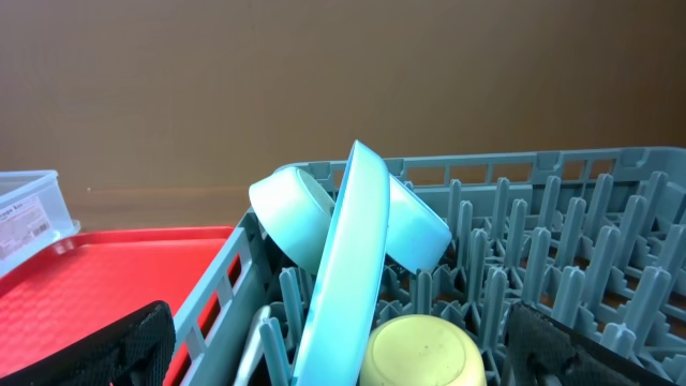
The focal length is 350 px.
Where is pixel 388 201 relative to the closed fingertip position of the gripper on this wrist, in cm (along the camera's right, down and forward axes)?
(2.1, -3.1, 5.7)

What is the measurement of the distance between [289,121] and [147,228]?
28.0 centimetres

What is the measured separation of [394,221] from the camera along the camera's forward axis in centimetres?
30.0

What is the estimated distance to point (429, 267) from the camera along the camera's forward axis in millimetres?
314

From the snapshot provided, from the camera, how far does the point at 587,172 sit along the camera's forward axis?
0.418 m

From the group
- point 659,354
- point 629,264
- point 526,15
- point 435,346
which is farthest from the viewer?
point 526,15

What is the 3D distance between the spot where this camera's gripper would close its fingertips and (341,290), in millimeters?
29

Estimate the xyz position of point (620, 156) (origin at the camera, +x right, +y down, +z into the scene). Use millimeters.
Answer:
(334, -42, 410)

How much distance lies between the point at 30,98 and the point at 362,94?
23.99 inches

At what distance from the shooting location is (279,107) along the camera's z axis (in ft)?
1.951

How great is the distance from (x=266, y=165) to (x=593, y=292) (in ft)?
1.678

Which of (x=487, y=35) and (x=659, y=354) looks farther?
(x=487, y=35)

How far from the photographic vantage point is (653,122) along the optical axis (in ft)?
1.773

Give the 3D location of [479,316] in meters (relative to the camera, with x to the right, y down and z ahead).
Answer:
(0.126, 0.113, 0.312)

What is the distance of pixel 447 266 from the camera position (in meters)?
0.361

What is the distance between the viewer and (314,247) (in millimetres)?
317

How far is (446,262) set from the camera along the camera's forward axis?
15.32 inches

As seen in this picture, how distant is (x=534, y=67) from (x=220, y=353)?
1.855ft

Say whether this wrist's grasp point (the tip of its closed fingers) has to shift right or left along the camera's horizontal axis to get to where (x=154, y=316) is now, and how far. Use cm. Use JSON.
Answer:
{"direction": "left", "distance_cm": 4.5}

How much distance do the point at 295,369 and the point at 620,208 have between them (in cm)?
49.1

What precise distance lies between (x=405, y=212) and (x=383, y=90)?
1.054 ft

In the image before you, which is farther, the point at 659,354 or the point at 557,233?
the point at 557,233

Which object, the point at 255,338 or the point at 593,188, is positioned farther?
the point at 593,188

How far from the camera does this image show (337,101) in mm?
581

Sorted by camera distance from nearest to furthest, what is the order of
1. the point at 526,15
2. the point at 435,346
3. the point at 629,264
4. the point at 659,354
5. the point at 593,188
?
the point at 435,346 < the point at 659,354 < the point at 629,264 < the point at 593,188 < the point at 526,15

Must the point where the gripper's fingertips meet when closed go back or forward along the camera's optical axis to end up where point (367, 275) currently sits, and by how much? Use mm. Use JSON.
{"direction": "forward", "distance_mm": 34}

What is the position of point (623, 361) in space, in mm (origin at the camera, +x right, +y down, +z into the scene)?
(52, 31, 63)
